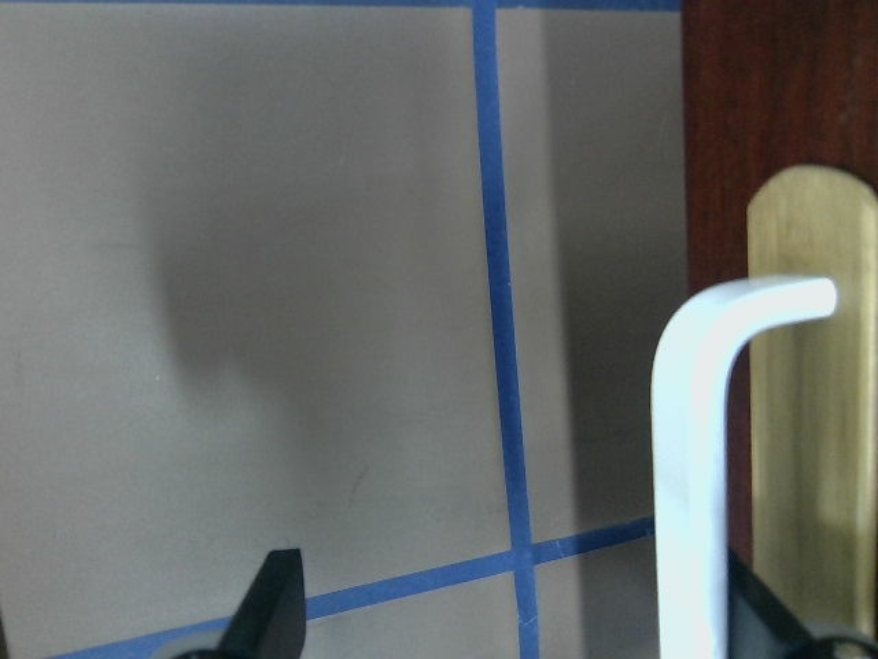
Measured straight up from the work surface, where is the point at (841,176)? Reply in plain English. It's 6.3 inches up.
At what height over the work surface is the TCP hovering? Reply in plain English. The tips are 4.4 inches up.
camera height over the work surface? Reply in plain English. It's 9.9 inches up.
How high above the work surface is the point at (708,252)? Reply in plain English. Its height is 4.9 inches.
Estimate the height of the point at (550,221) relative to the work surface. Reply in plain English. It's 0.0 inches up.
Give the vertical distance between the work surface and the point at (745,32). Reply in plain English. It's 5.3 inches up.
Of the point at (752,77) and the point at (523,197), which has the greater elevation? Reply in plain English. It's the point at (752,77).
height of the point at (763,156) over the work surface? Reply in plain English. It's 5.5 inches up.
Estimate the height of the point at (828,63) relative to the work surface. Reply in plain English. Its height is 6.1 inches.
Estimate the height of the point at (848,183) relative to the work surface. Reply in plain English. Its height is 6.4 inches.
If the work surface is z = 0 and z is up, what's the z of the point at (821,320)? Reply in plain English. Its height is 6.3 inches.
